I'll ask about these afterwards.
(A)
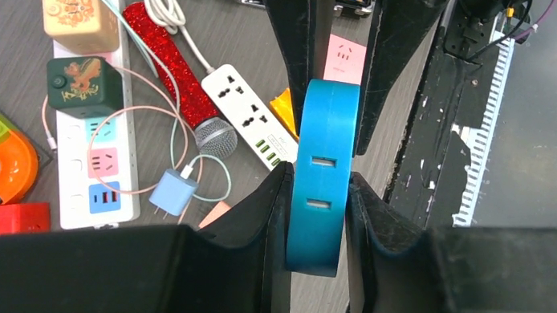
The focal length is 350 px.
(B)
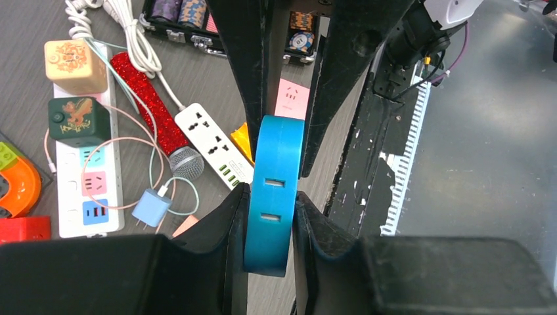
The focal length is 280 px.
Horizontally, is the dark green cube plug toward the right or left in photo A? Left
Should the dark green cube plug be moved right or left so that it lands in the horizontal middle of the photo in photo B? Right
